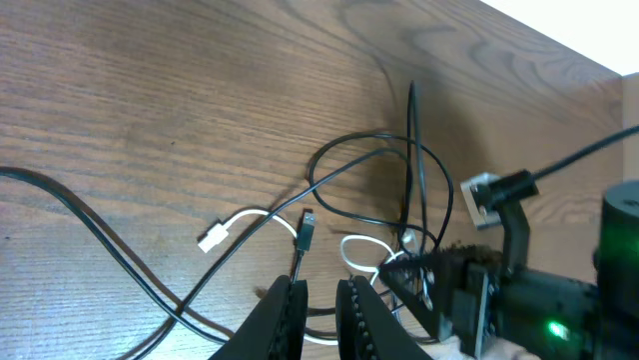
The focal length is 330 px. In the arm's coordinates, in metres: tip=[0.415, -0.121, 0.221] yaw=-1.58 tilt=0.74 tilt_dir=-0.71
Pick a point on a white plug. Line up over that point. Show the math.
White plug: pixel (216, 235)
Where the gripper would land: (191, 234)
Gap right in the picture: about 0.020 m
Gap up in the picture: about -0.001 m
Picture right, in the arm's axes = (cos(yaw), sin(yaw)) = (cos(-1.58), sin(-1.58)) = (-0.009, -1.000)
Picture up, in the arm's axes = (-sin(yaw), cos(yaw)) = (1.000, -0.009)
Move = gap right * picture right + gap up * picture up = 0.020 * (-0.009, -1.000) + (-0.001) * (1.000, -0.009) = (-0.001, -0.020) m
New position = tip + move = (0.415, -0.121) + (-0.001, -0.020) = (0.414, -0.141) m
Distance to move = sqrt((-0.001)^2 + (-0.020)^2) = 0.02002 m
Lined up already (within 0.02 m)? 0.02002 >= 0.02, so no
